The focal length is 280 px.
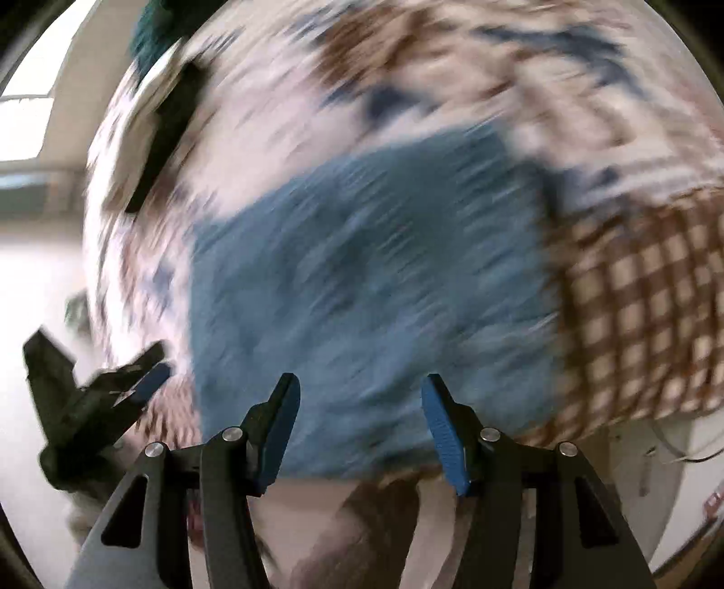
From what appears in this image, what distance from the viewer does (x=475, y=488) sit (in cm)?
6.3

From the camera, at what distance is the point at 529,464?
2.54 inches

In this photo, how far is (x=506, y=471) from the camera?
60 millimetres

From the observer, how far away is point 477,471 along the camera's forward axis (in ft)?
0.213

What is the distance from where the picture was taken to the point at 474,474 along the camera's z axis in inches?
2.53
